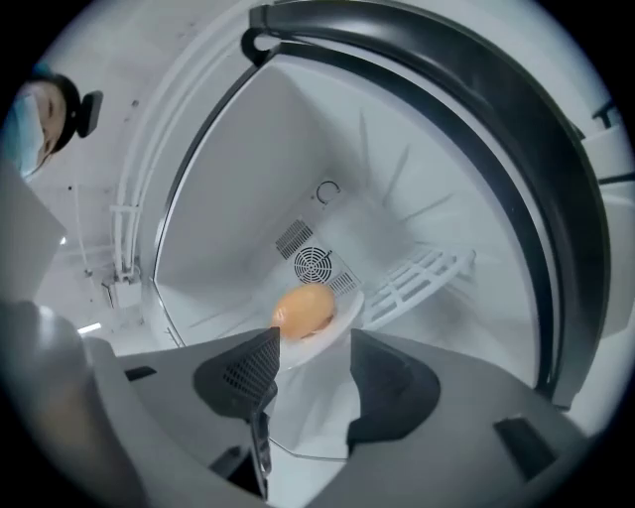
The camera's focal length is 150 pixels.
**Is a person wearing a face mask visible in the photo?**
Yes, at the left edge.

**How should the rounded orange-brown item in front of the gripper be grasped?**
Gently, with light pressure.

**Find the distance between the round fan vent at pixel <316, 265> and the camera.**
0.305 m.

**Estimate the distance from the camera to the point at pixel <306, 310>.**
0.176 m.

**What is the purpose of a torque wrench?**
A torque wrench is used to tighten a fastener to a specified torque.

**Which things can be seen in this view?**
Gripper jaws, a rounded orange-brown item, a white plate-like object, a white slotted rack, vents, an open white compartment and a masked person.

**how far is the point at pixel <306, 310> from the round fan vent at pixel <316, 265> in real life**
0.138 m.

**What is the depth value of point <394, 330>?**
0.268 m.

